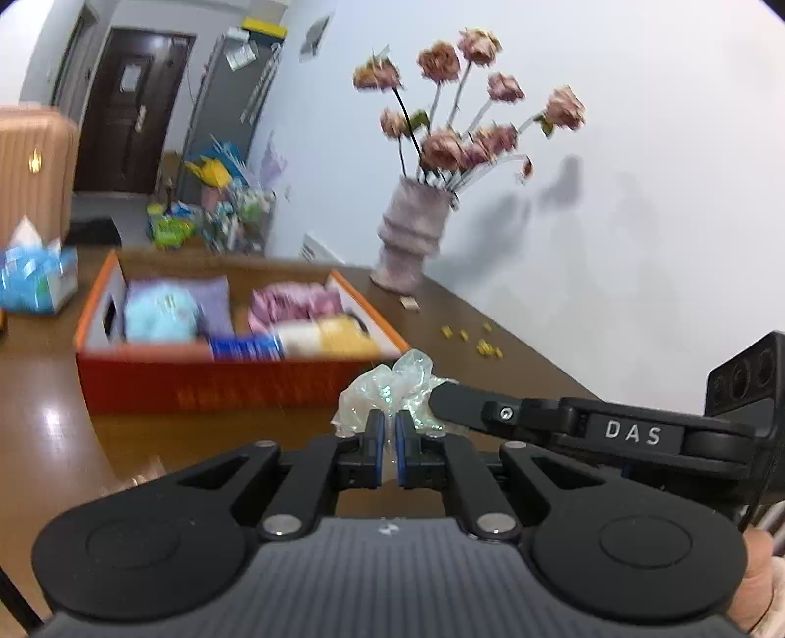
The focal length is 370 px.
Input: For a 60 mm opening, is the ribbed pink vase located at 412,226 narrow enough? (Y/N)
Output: N
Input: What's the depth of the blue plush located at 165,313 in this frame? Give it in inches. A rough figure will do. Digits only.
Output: 13
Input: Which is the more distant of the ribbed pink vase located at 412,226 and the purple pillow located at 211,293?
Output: ribbed pink vase
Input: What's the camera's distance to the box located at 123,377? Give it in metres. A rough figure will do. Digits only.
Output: 0.24
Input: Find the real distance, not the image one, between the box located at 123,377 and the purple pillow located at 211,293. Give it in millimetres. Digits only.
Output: 211
